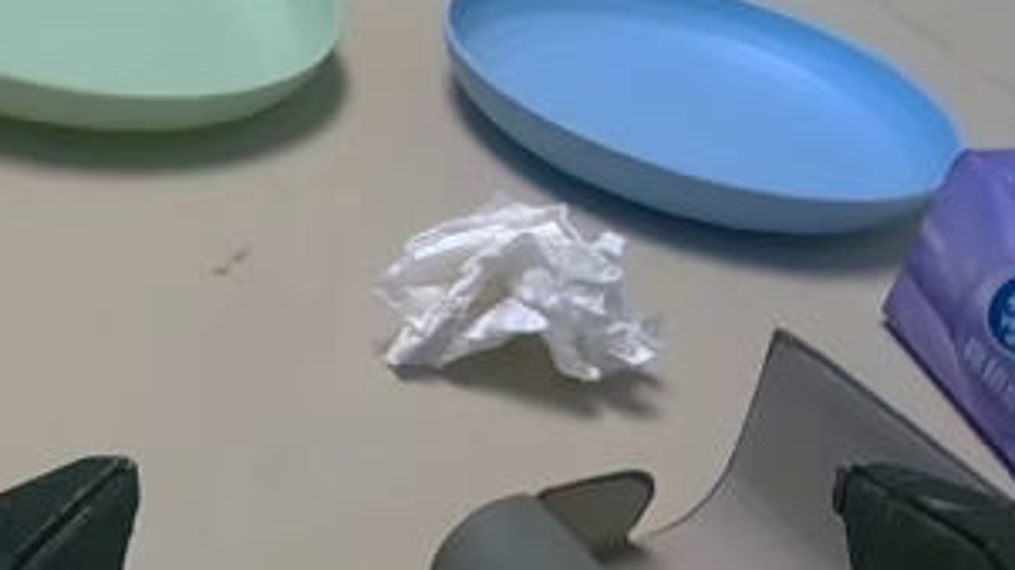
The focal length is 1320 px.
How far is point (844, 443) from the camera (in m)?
0.264
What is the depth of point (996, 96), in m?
0.584
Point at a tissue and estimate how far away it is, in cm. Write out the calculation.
Location: (477, 281)
Endpoints: (383, 276), (622, 294)
Size in pixels = √((622 − 383)² + (294 − 276)²) = 240 px
Actual size ≈ 5.8 cm
Distance = focal length × actual size ÷ size in pixels = 1320 × 5.8 ÷ 240 = 31.9 cm
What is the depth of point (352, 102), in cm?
44.4
